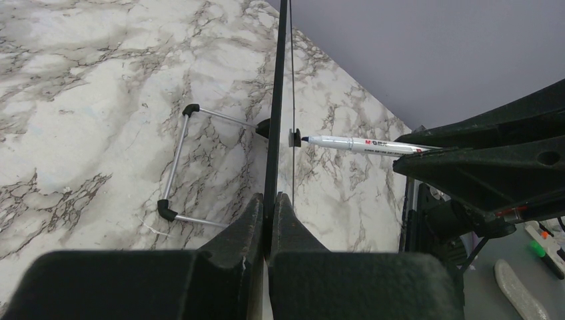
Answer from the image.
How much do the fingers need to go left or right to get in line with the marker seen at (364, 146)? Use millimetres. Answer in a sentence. The side-to-side move that centers the gripper on the marker seen at (364, 146) is 60 millimetres to the right.
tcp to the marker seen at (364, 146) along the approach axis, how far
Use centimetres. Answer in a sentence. The along-axis distance from the fingertips to the marker seen at (364, 146) works out to 5.0 centimetres.
